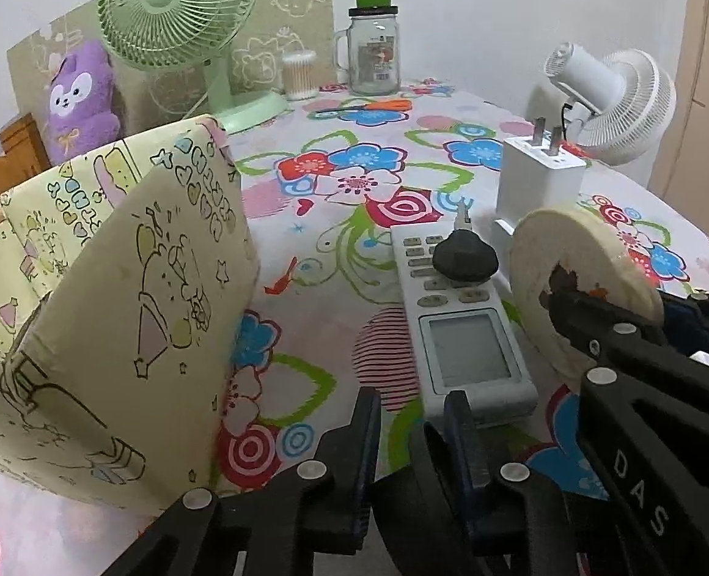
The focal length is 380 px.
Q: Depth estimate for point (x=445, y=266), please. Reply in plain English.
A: Measured from the camera, point (x=445, y=266) is 0.165 meters away.
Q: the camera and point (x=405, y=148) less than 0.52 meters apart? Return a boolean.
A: true
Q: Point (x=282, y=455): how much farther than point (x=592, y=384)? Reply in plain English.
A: Behind point (x=592, y=384), at a greater camera distance, sits point (x=282, y=455), by 0.069 meters.
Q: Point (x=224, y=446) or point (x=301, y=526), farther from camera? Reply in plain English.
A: In terms of distance to the camera, between point (x=224, y=446) and point (x=301, y=526) the larger belongs to point (x=224, y=446).
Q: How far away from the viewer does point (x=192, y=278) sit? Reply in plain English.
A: Point (x=192, y=278) sits 0.131 meters from the camera.
